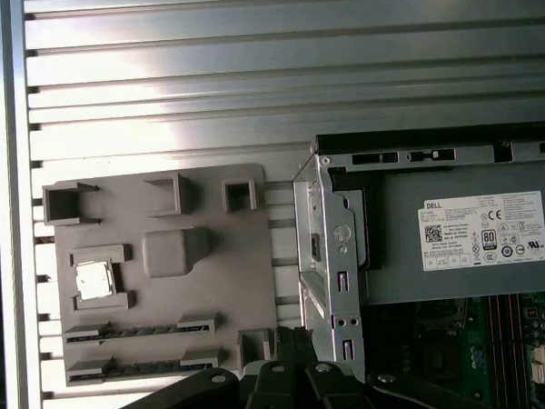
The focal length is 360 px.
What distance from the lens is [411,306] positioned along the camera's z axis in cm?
34.3

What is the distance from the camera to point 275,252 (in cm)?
37.0

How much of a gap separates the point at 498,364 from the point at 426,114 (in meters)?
0.261

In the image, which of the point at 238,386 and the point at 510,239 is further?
the point at 510,239

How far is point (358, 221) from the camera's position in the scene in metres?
0.202

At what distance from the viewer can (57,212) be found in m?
0.336

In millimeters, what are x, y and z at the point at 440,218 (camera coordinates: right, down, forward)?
(101, 8, 216)

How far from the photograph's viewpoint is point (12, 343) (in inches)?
14.19

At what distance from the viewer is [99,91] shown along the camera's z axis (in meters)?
0.374

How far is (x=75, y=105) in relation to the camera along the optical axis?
37.3cm

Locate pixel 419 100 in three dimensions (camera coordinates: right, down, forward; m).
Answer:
(0.155, -0.110, 0.380)

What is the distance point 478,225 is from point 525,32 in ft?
0.980

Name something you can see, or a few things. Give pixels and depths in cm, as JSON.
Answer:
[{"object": "cpu", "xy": [93, 280], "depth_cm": 34.6}, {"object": "grey fixture plate", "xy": [163, 295], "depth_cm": 36.0}]

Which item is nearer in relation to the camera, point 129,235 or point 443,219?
point 443,219

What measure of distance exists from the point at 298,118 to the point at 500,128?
20.4cm

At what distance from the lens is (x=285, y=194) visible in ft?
1.223

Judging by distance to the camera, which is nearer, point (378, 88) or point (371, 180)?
point (371, 180)

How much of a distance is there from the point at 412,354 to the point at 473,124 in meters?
0.245
